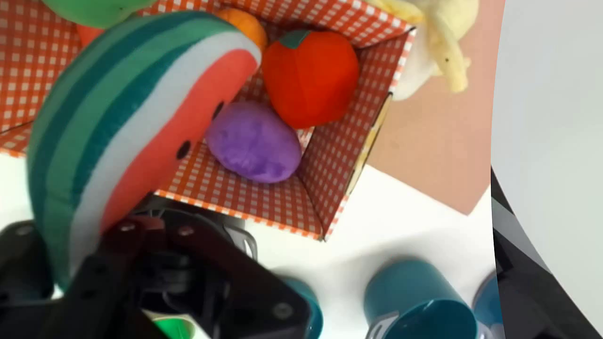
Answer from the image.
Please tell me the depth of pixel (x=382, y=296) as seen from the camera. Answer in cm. 8.6 cm
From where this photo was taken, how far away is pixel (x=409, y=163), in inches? 14.5 in
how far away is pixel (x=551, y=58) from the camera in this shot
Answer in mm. 317 mm
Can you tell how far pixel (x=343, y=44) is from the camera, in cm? 26.9 cm
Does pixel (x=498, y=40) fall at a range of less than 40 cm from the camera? yes
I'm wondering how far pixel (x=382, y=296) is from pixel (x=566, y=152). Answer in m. 0.361 m
